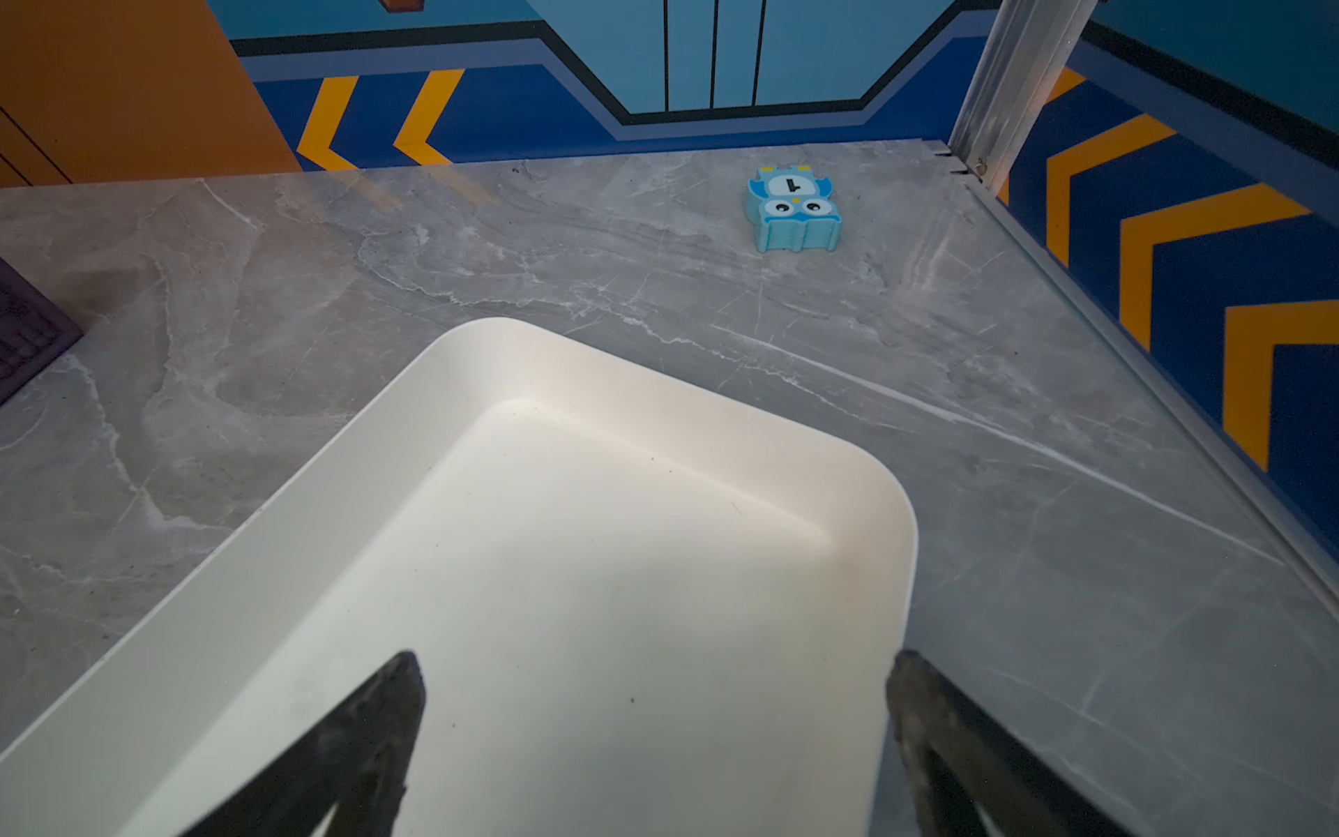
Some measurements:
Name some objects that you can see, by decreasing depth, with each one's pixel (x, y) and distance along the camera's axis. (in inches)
1. blue owl toy: [791, 208]; 11.3 in
2. white plastic tray: [628, 598]; 6.6 in

